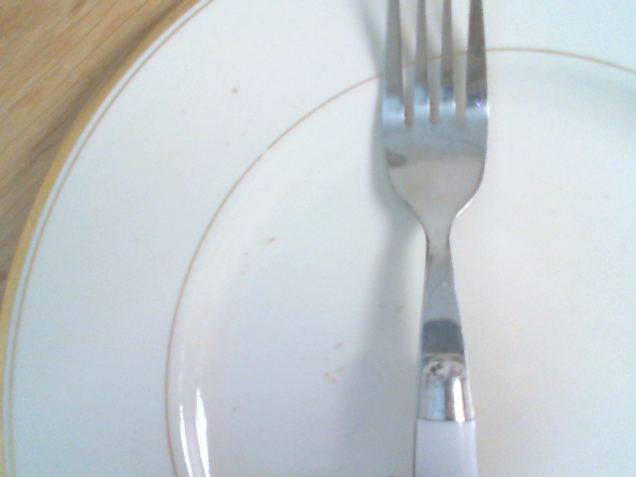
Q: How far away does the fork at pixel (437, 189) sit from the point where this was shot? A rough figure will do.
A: 6 inches
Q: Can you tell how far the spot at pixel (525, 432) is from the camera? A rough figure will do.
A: 6 inches
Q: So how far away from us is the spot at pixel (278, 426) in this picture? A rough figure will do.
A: 6 inches
